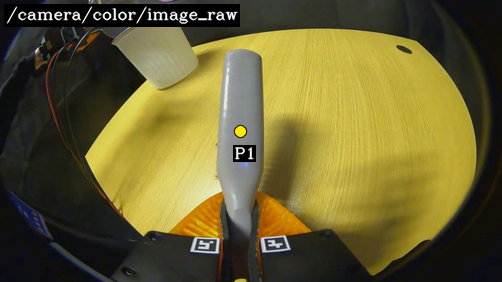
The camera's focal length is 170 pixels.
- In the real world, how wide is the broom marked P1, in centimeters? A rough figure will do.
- ~3 centimeters.
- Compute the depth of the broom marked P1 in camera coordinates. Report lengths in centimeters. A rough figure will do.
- ~11 centimeters.
